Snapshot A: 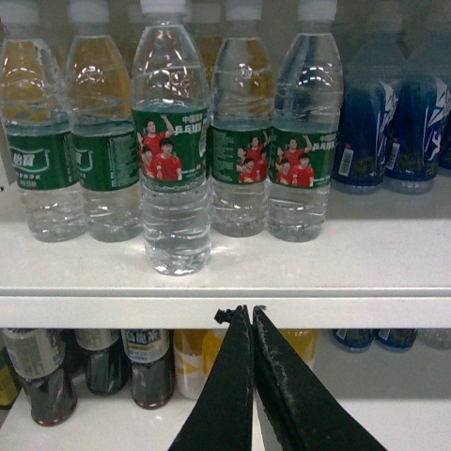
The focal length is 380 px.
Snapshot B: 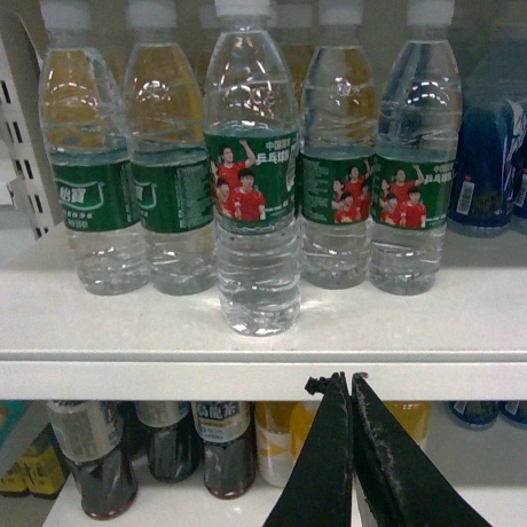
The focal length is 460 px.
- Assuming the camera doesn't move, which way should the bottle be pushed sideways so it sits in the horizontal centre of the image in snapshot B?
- right
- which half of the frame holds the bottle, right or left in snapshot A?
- left
